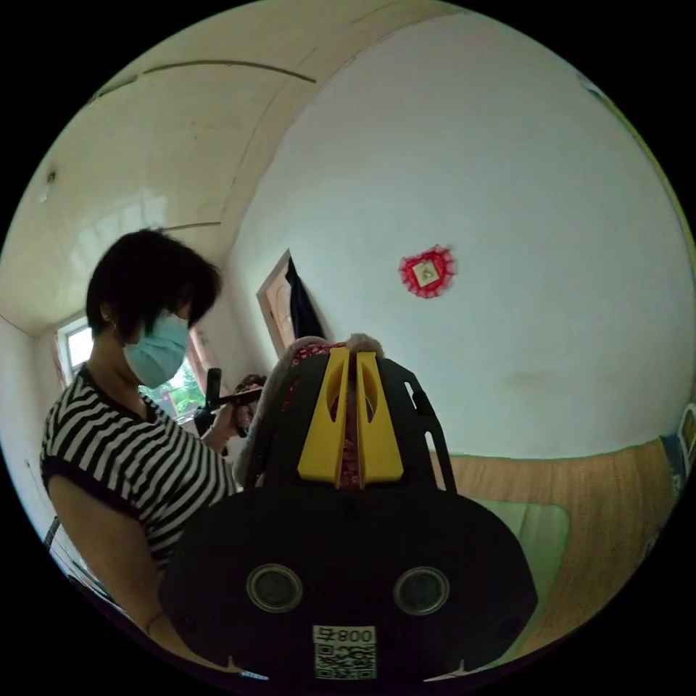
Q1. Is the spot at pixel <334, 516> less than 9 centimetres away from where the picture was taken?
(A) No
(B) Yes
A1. B

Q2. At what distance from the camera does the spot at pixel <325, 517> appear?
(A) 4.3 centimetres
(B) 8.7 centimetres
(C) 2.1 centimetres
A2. A

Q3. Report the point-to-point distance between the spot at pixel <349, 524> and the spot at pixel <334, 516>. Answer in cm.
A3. 0.4 centimetres

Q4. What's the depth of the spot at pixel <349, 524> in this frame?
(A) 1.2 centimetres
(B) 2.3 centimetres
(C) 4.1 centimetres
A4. C

